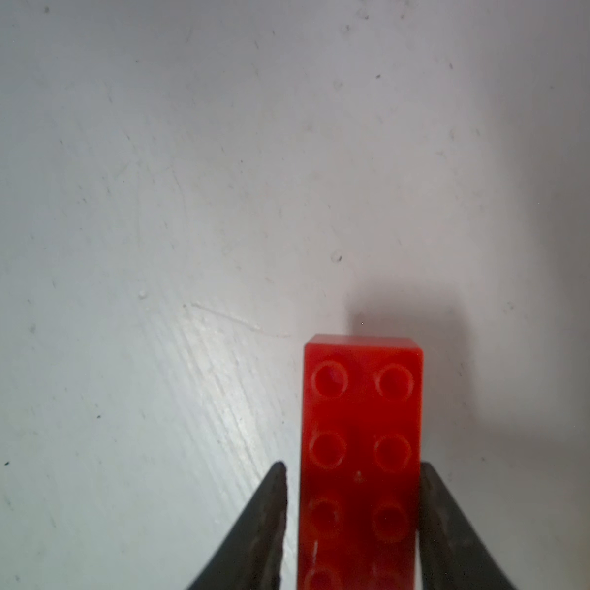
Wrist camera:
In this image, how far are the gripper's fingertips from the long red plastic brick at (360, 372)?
About 4 cm.
